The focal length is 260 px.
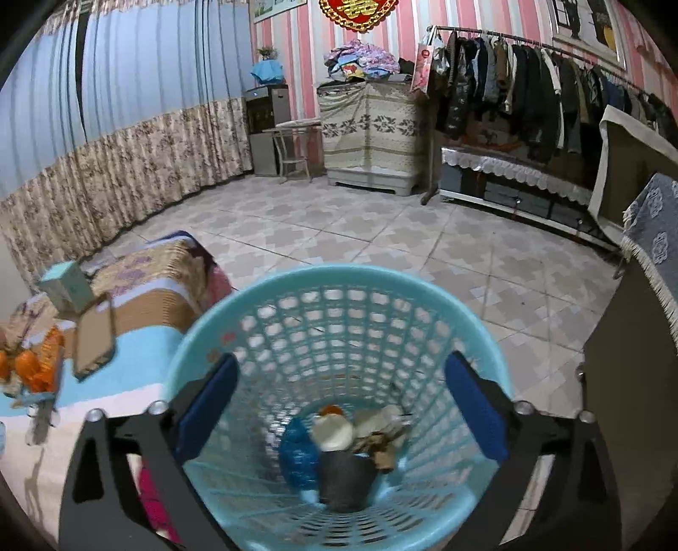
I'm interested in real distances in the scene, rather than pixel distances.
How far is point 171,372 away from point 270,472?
0.599ft

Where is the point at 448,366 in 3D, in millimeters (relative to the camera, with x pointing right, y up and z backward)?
(47, -38, -101)

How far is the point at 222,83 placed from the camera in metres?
2.016

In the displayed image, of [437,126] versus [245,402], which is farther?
[437,126]

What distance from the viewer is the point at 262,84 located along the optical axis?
212.9 centimetres

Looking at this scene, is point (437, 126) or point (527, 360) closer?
point (527, 360)

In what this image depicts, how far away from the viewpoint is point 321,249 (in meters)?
1.291

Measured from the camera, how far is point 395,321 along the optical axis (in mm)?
262

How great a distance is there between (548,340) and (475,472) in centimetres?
92.4

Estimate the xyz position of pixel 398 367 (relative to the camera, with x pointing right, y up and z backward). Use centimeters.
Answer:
(6.9, -10.5, -29.0)

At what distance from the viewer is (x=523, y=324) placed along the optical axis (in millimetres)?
808

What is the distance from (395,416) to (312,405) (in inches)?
4.90

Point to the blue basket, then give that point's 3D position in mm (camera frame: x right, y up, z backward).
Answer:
(339, 296), at (0, -19, -267)

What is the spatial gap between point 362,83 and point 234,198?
1.439 m

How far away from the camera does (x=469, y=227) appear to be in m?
1.433

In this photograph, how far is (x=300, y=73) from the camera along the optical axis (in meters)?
2.081

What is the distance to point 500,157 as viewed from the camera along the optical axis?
141.4cm
